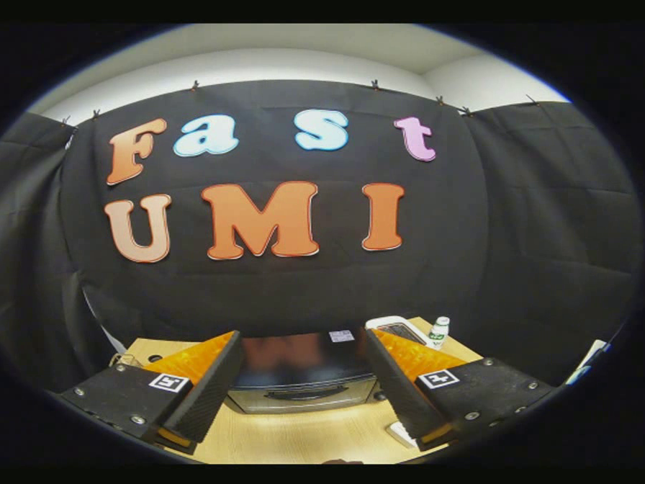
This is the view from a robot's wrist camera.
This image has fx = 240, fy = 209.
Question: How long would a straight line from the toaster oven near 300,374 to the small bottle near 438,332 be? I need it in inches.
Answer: 16.7 inches

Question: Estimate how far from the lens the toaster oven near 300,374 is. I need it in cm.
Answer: 41.1 centimeters

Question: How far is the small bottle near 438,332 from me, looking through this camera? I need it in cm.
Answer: 58.2 centimeters

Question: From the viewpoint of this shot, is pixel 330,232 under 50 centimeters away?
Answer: Nope

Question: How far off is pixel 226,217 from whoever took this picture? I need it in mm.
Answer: 687 millimeters

